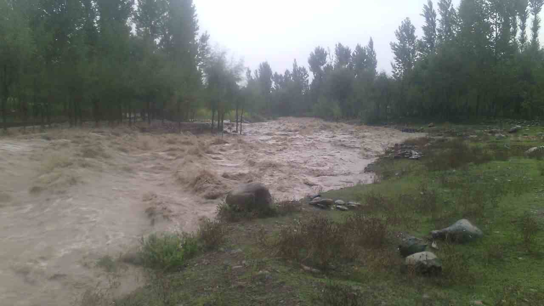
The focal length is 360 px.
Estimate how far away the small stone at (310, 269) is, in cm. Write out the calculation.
Endpoints: (301, 266), (320, 272)
Physical span ≈ 32.7 cm
Apparent span = √((320 − 301)² + (272 − 266)²) = 20 px
Distance from the camera = focal length × physical span / apparent span = 360 × 32.7 / 20 = 588.6 cm
